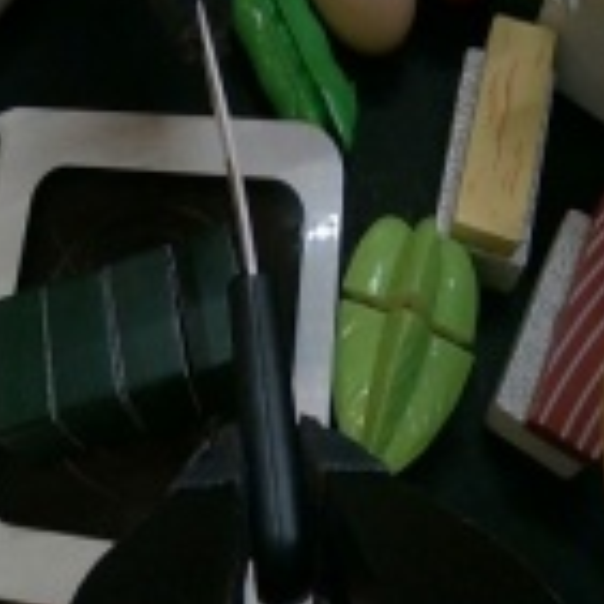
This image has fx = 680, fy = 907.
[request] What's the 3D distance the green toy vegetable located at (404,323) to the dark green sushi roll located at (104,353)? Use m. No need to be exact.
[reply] 0.11
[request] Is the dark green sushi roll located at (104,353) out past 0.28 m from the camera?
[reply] no
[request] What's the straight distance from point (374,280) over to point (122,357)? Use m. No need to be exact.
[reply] 0.10
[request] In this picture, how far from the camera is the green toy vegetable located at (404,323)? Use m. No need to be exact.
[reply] 0.25
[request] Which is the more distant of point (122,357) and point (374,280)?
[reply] point (374,280)
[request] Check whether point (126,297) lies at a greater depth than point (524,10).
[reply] no
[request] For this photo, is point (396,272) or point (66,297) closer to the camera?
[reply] point (66,297)
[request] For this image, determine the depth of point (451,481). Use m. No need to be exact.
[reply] 0.27
